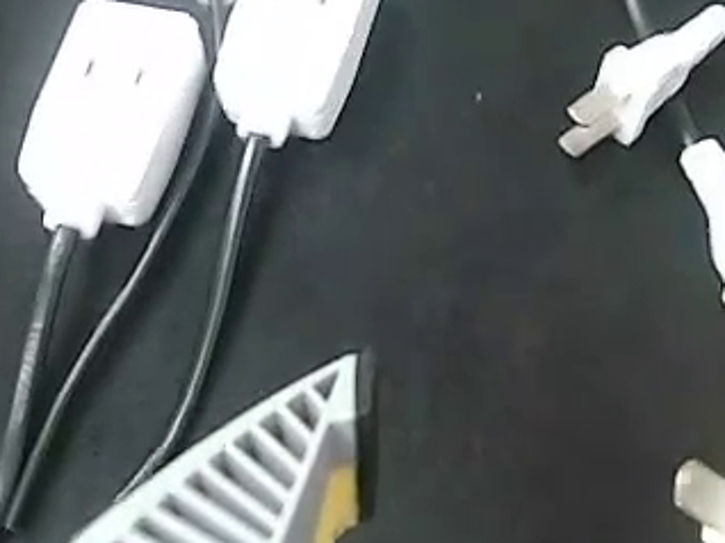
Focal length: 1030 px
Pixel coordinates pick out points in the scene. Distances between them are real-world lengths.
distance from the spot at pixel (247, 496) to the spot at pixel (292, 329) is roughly thirteen centimetres
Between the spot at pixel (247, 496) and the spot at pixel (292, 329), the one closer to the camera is the spot at pixel (247, 496).
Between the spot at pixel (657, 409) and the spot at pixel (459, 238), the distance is six centimetres.
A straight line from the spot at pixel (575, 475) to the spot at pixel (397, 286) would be six centimetres long.
